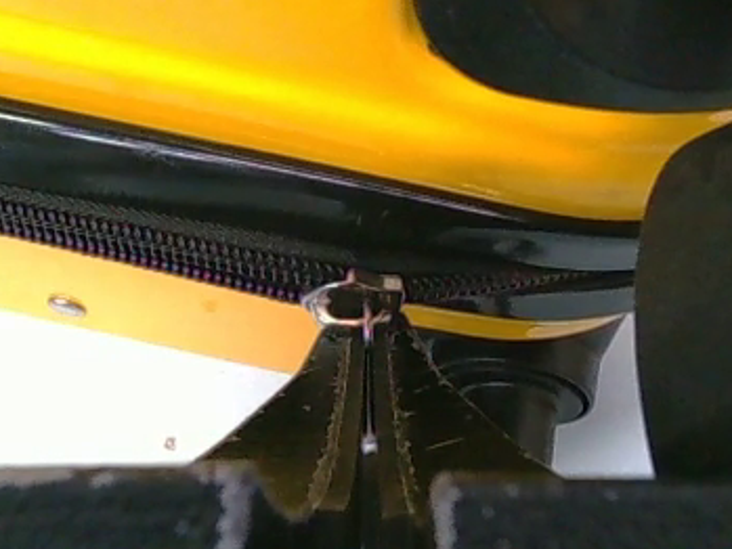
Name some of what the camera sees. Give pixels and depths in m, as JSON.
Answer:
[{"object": "slider", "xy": [359, 300], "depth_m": 0.140}]

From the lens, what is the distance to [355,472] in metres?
0.083

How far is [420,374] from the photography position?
0.110 m

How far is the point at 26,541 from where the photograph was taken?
0.035 m

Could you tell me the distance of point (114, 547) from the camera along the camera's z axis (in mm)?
34

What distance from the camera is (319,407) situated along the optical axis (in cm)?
9.8

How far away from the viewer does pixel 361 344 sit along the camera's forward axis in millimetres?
126

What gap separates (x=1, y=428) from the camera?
233 mm

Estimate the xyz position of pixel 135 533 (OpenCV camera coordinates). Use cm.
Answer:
(-1.0, 1.1, 3.5)

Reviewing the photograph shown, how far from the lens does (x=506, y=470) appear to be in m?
0.080
